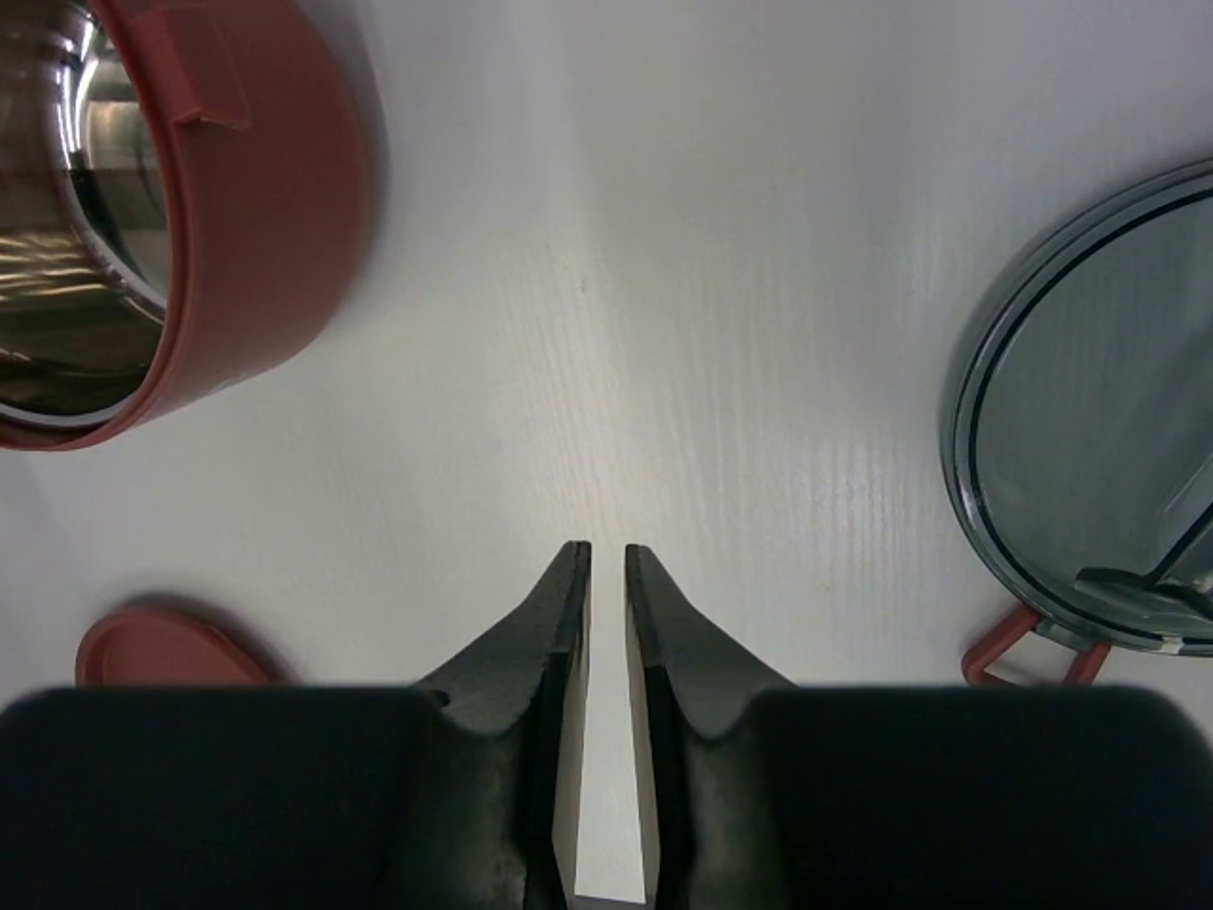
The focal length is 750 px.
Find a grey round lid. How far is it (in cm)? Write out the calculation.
Position in the image: (1081, 418)
Edge pixels: (1078, 218), (1078, 630)
Span in the image = 630 - 218 = 412 px
True span ~ 12.3 cm
Depth = focal length * true span / span in the image = 750 * 12.3 / 412 = 22.4 cm
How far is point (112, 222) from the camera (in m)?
0.276
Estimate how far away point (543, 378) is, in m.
0.258
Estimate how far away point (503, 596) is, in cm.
29.8
